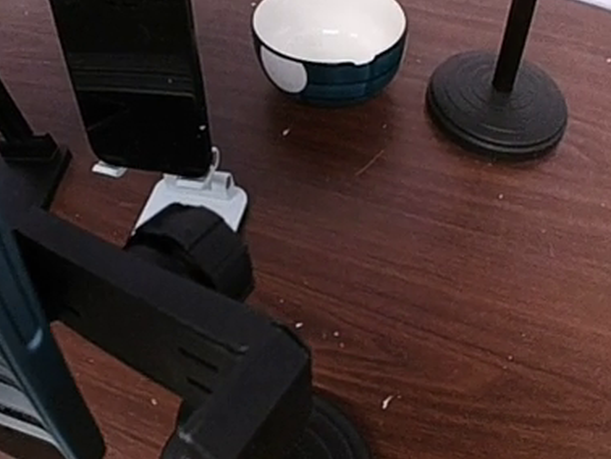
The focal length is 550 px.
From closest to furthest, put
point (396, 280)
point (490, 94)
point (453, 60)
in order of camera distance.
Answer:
point (396, 280), point (490, 94), point (453, 60)

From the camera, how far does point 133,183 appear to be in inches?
14.79

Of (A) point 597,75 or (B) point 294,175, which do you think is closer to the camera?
(B) point 294,175

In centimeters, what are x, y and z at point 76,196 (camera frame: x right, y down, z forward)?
(-16.5, -2.4, 37.2)

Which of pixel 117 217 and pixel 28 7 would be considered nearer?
pixel 117 217

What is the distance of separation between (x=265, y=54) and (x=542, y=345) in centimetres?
25.8

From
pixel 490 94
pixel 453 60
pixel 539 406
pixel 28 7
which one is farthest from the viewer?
pixel 28 7

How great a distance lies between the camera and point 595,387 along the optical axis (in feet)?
0.92

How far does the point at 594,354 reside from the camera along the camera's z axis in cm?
29.0

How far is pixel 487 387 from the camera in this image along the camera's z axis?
28.5cm

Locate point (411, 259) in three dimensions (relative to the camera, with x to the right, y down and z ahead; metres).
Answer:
(0.065, 0.018, 0.333)

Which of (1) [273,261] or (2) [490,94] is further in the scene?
(2) [490,94]

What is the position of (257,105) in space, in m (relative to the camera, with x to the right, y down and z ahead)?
(-0.036, -0.095, 0.413)

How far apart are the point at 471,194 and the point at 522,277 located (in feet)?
0.22

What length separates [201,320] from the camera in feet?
0.28

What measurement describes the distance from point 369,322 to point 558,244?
137mm

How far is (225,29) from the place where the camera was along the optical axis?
1.557 feet

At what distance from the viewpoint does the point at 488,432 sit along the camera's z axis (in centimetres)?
27.1

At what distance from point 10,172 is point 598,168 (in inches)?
17.56

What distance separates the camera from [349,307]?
31.6 centimetres

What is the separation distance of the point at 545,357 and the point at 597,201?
129mm

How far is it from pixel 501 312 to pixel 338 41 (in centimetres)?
24.5

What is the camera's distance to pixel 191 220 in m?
0.10
